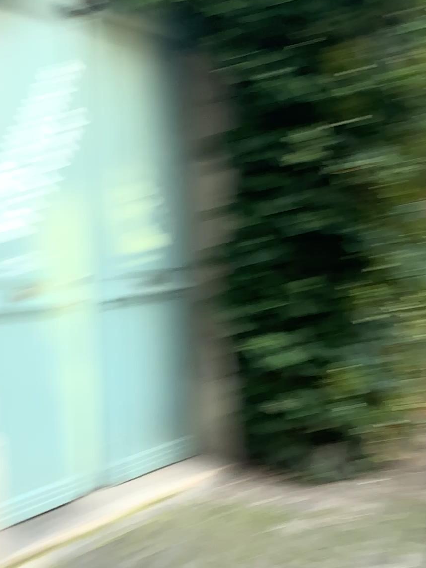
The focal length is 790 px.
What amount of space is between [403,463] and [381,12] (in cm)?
219

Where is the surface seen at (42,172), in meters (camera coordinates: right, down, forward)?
(-0.72, -0.47, 3.39)

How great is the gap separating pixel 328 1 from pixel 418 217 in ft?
3.42

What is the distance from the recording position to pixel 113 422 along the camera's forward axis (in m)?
3.48

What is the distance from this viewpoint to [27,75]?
10.9 ft

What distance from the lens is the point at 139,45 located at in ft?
10.8

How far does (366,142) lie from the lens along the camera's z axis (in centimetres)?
362

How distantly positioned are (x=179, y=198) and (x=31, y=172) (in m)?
0.64

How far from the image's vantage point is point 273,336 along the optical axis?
12.3 feet

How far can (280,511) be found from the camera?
3.33 metres

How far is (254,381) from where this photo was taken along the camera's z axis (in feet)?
12.6

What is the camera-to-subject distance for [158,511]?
10.9ft

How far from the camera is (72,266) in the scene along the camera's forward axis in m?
3.39

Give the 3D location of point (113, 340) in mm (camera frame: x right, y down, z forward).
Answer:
(-435, 247, 3474)

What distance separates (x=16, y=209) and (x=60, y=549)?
137cm

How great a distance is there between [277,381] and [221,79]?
4.82 ft

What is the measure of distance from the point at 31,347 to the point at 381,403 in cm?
166

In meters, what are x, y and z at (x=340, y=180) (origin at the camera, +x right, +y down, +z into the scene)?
(0.60, -0.49, 3.71)
